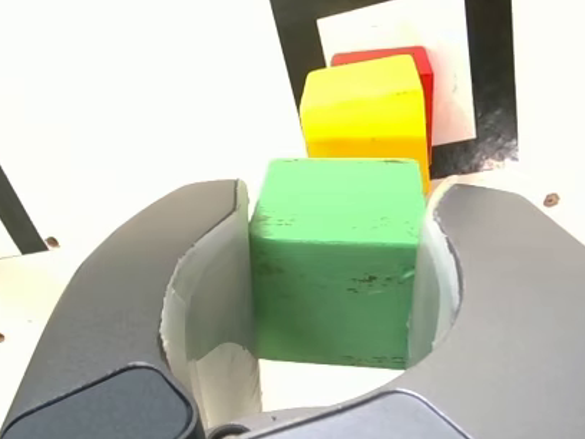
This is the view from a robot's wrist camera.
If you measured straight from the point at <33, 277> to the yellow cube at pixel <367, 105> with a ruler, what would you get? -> ~10.2in
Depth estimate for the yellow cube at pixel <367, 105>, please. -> ~7.2in
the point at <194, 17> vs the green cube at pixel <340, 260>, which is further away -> The point at <194, 17>
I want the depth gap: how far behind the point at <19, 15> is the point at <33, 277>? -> ~3.3in
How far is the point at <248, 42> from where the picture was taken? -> ~10.2in
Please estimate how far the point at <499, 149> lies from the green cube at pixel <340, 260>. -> ~7.5in
